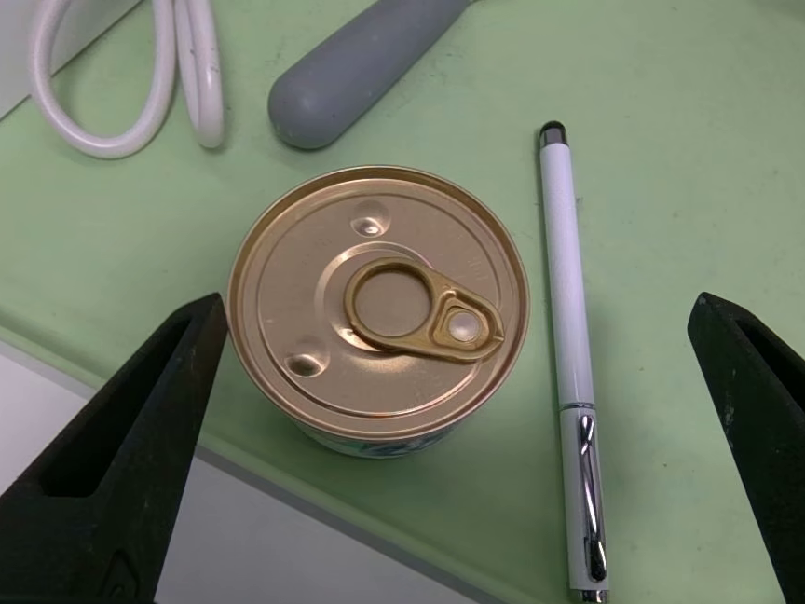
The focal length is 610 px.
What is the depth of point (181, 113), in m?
0.192
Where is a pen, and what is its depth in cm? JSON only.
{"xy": [567, 280], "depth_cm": 17.0}
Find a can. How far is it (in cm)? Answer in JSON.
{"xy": [378, 298], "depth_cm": 13.6}
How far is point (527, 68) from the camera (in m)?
0.206
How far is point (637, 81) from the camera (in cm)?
20.6
